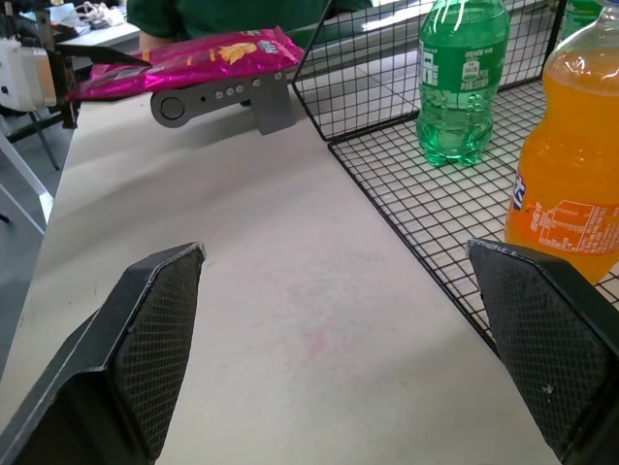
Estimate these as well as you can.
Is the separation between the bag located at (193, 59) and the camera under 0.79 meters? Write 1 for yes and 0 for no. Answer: 1
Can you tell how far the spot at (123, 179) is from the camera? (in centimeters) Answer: 39.4
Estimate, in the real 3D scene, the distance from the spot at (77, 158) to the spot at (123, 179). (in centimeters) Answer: 10.7
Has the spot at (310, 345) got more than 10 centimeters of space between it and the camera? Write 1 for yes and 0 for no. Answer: 1
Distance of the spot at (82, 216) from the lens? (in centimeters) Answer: 35.5
